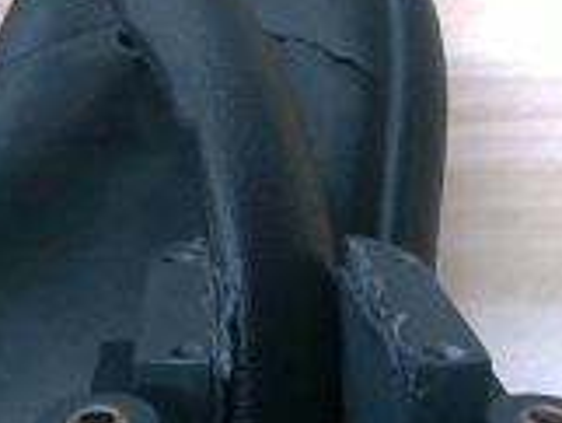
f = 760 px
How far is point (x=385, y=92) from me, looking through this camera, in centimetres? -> around 14.8 cm
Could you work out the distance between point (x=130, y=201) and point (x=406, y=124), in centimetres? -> around 6.2 cm
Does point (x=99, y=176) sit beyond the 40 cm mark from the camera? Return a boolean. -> false
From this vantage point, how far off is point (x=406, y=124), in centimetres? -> around 14.2 cm
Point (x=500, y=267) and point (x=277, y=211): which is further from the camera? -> point (x=500, y=267)
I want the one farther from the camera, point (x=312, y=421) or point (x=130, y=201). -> point (x=130, y=201)
